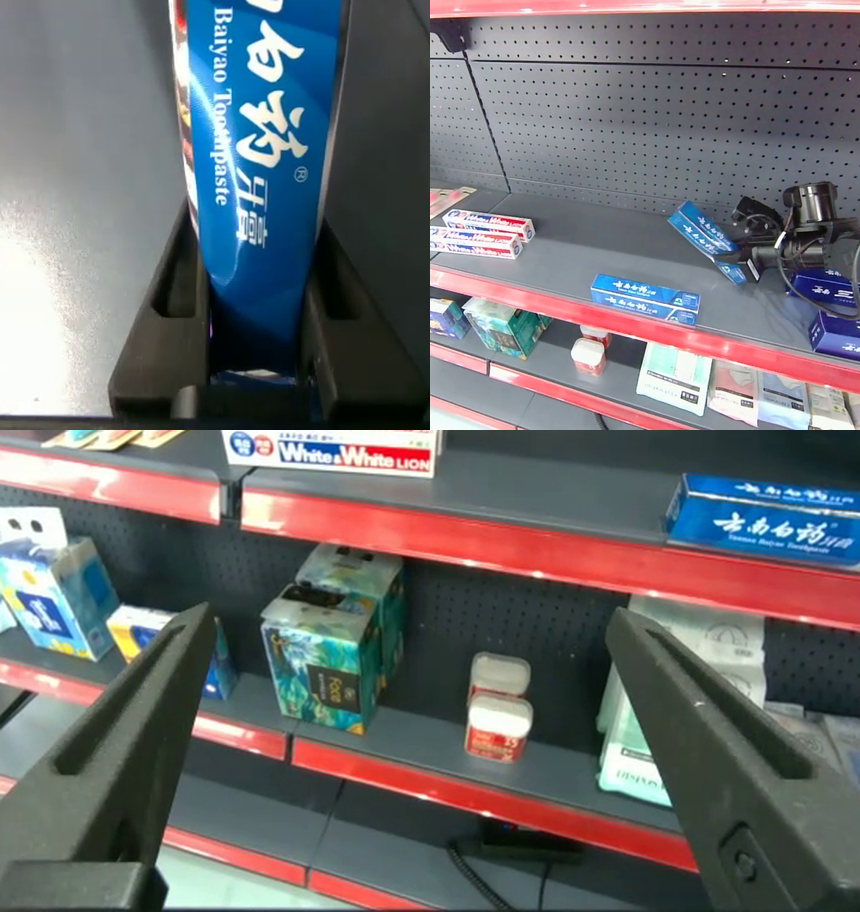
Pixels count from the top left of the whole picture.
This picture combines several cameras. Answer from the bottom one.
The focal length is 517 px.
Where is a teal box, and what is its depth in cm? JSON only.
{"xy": [332, 637], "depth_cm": 61.9}
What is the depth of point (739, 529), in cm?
38.8
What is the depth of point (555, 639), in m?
0.830
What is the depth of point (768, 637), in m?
0.730
